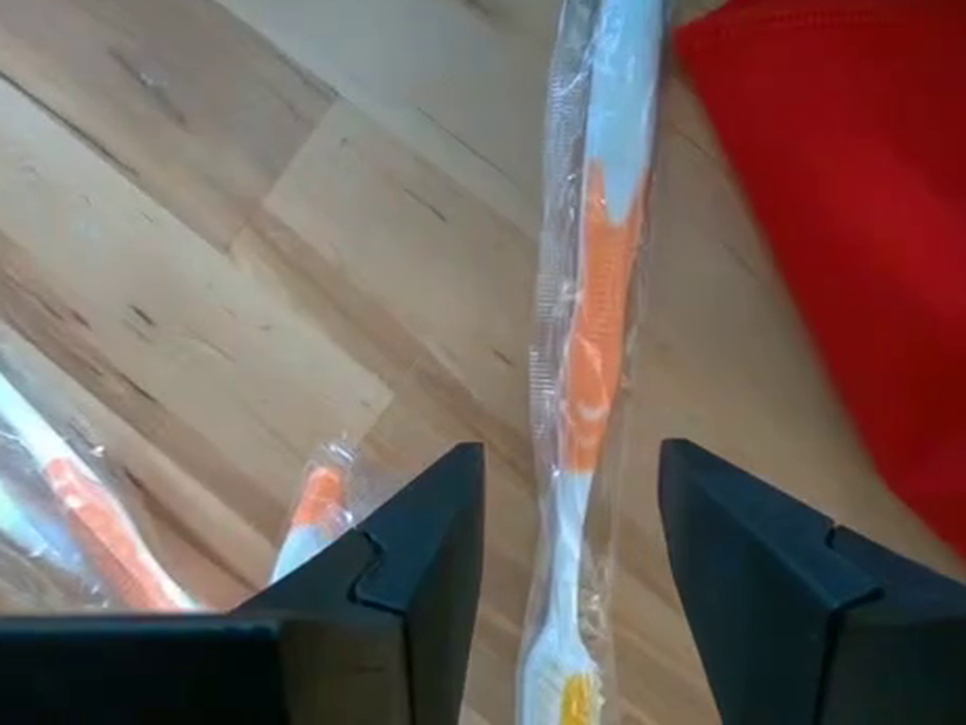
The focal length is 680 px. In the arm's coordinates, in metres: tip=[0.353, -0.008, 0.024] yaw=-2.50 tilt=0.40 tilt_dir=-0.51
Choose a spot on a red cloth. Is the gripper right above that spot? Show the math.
Red cloth: at (943, 244)
Spot straight below the gripper: (594, 440)
Gap right in the image ~ 0.063 m
Gap up in the image ~ 0.038 m
Image right, in the arm's axes = (cos(yaw), sin(yaw)) = (cos(-2.50), sin(-2.50)) = (-0.801, -0.598)
Image up, in the arm's axes = (-sin(yaw), cos(yaw)) = (0.598, -0.801)
Move = gap right * image right + gap up * image up = 0.063 * (-0.801, -0.598) + 0.038 * (0.598, -0.801) = (-0.028, -0.068) m
Target = tip + move = (0.353, -0.008) + (-0.028, -0.068) = (0.325, -0.076) m
Distance to move = sqrt((-0.028)**2 + (-0.068)**2) = 0.074 m
Lined up (within 0.02 m)? 0.074 >= 0.02, so no
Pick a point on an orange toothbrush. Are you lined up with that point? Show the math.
Orange toothbrush: at (594, 330)
Spot straight below the gripper: (594, 440)
Gap right in the image ~ 0.000 m
Gap up in the image ~ 0.022 m
Image right, in the arm's axes = (cos(yaw), sin(yaw)) = (cos(-2.50), sin(-2.50)) = (-0.801, -0.598)
Image up, in the arm's axes = (-sin(yaw), cos(yaw)) = (0.598, -0.801)
Move = gap right * image right + gap up * image up = 0.000 * (-0.801, -0.598) + 0.022 * (0.598, -0.801) = (0.013, -0.018) m
Target = tip + move = (0.353, -0.008) + (0.013, -0.018) = (0.366, -0.026) m
Distance to move = sqrt(0.013**2 + (-0.018)**2) = 0.022 m
Lined up (within 0.02 m)? 0.022 >= 0.02, so no
